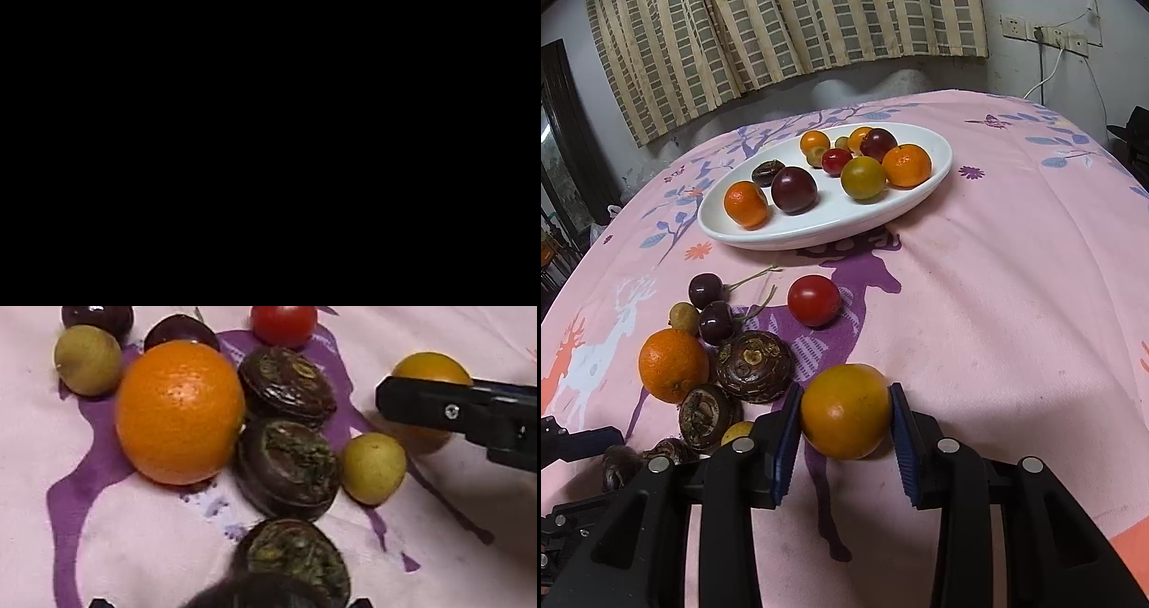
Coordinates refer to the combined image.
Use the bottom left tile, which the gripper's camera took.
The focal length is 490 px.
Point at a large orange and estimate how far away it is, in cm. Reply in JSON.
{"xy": [178, 412], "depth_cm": 13.8}
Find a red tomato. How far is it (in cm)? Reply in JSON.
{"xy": [284, 317], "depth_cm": 21.3}
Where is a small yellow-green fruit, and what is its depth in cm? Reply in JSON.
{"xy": [374, 468], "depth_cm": 16.7}
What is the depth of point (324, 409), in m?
0.183
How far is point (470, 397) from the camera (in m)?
0.146
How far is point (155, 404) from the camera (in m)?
0.138
